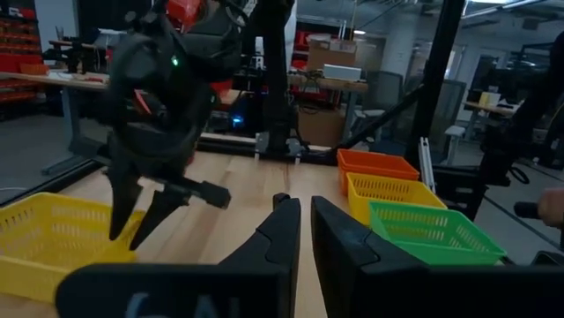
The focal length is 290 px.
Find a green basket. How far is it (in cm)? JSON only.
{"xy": [435, 234], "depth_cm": 46.9}
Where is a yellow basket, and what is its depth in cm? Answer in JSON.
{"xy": [371, 188], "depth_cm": 59.8}
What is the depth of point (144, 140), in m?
0.270
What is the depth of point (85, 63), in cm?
262.4
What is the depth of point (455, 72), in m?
4.077
